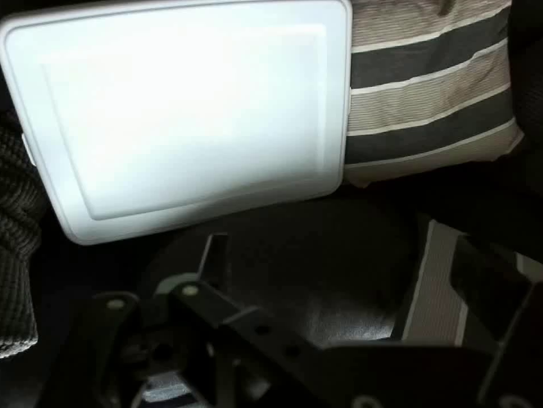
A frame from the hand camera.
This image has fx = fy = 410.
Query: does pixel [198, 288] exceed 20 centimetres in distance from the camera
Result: No
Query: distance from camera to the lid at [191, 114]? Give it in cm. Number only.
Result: 73.6
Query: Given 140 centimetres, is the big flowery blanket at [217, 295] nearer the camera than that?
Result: Not in view
